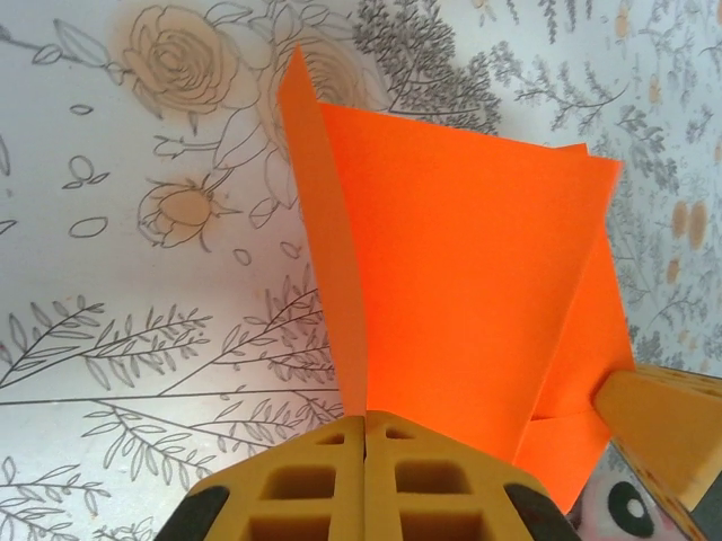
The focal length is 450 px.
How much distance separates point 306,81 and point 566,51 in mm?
165

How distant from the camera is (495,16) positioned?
185mm

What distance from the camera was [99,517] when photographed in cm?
11.5

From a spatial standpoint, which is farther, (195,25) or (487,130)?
(487,130)

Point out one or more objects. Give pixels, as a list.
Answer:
- paper plane [474, 282]

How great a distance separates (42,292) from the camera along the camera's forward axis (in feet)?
0.337

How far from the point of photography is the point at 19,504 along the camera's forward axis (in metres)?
0.105

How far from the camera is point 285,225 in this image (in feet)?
0.454

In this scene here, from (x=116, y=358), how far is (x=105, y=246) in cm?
2.9

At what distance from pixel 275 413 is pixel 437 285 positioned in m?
0.067

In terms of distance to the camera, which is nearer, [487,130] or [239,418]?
[239,418]

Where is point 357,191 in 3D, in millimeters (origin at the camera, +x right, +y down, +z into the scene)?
(0, -21, 119)

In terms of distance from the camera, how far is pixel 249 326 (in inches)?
5.31

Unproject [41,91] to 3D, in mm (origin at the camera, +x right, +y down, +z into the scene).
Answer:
(-71, -40, 99)

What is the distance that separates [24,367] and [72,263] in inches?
1.04

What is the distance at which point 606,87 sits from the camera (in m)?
0.246

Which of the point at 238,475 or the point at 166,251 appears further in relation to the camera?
the point at 166,251

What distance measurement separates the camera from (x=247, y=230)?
0.131 m
